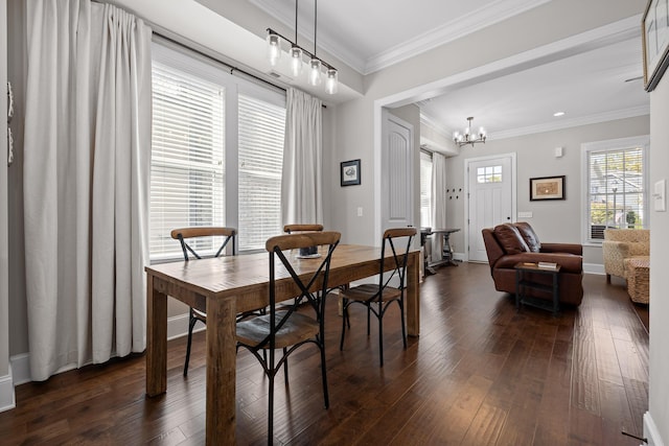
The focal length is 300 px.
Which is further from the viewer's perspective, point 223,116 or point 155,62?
point 223,116

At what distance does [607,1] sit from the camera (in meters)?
2.28

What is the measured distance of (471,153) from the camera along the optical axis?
22.4 feet

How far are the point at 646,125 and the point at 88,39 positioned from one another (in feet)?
24.9

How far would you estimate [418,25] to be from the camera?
120 inches

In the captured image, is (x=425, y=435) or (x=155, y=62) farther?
(x=155, y=62)

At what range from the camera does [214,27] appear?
2.49 metres

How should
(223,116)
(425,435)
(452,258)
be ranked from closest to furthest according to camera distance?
(425,435) → (223,116) → (452,258)

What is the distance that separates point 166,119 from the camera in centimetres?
259

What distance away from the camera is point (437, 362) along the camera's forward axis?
81.3 inches

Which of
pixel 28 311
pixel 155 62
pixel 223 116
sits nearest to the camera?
pixel 28 311

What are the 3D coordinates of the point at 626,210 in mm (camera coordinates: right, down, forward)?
(5070, -218, 5180)

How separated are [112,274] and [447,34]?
146 inches

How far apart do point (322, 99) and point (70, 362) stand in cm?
361

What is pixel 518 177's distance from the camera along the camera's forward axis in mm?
6176

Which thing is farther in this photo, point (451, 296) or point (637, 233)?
point (637, 233)

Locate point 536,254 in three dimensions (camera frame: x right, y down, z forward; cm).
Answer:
(229, 35, 338)

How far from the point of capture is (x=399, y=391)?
1.73 m

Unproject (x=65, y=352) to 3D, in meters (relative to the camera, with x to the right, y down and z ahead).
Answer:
(-1.80, 0.87, 1.99)

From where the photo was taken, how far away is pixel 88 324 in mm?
2080

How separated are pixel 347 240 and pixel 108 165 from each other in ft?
8.93

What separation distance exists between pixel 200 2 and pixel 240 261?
196 cm

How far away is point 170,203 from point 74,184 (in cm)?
69
